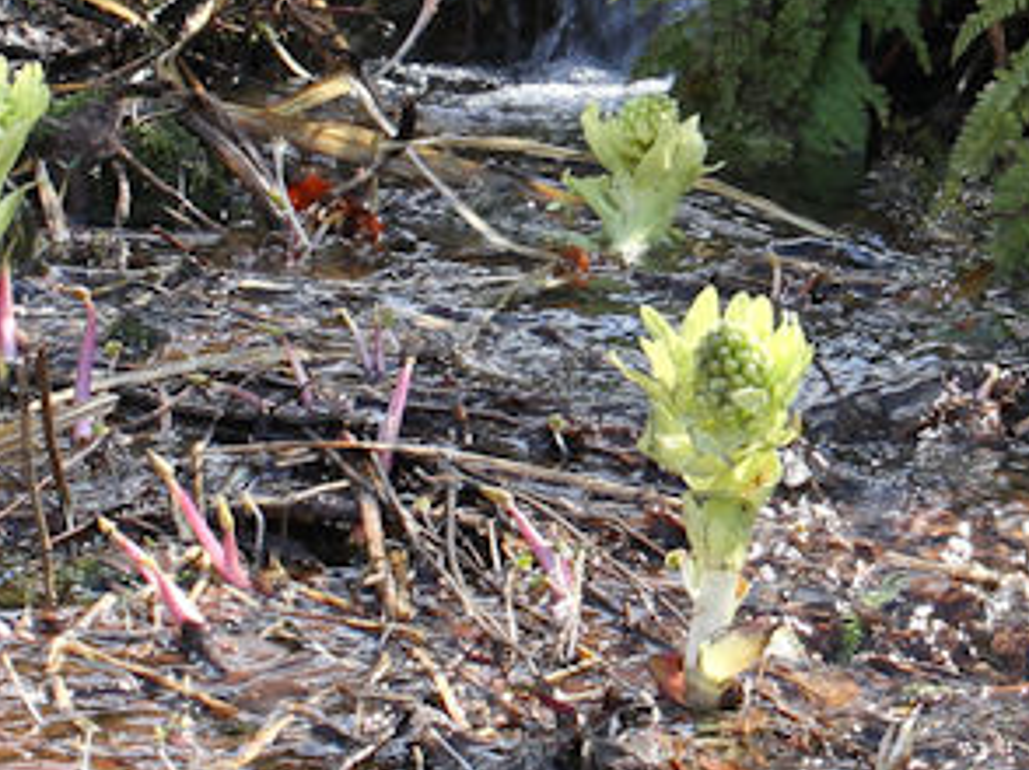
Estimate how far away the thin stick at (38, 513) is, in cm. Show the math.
Edges: (43, 395), (48, 607)
Physical span ≈ 26.5 cm
Span in the image = √((48 − 43)² + (607 − 395)²) = 212 px
Focal length ≈ 1870 px
Distance from the camera = focal length × physical span ÷ span in the image = 1870 × 26.5 ÷ 212 = 233.8 cm
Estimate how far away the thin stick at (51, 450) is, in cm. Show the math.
Edges: (37, 352), (67, 527)
Physical span ≈ 22.0 cm
Span in the image = √((67 − 37)² + (527 − 352)²) = 178 px
Distance from the camera = focal length × physical span ÷ span in the image = 1870 × 22.0 ÷ 178 = 231.1 cm
